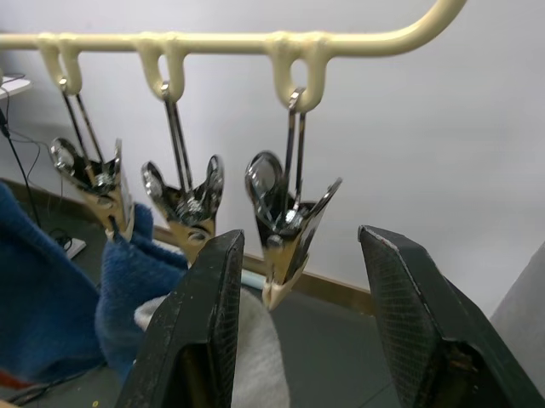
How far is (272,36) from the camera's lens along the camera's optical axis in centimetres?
15.5

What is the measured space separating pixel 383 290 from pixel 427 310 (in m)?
0.02

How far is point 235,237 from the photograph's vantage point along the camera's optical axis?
93mm

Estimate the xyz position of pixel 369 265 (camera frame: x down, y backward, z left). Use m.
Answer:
(0.020, -0.100, -0.030)

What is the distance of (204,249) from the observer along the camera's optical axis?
3.43 inches

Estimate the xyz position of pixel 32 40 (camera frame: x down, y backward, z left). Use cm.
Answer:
(-9.2, -19.2, 13.9)

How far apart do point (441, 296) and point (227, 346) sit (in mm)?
46

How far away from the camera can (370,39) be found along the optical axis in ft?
0.48

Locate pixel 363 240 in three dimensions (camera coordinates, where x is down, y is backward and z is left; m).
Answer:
(0.013, -0.106, -0.029)

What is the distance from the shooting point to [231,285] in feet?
0.25

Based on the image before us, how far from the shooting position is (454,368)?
0.06 metres

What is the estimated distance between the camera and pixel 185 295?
0.230 feet

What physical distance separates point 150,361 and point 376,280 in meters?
0.06

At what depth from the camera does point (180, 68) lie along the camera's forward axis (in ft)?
0.61

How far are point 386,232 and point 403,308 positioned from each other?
0.03 m

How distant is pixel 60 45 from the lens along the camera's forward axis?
0.19m

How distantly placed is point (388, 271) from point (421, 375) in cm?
2.5
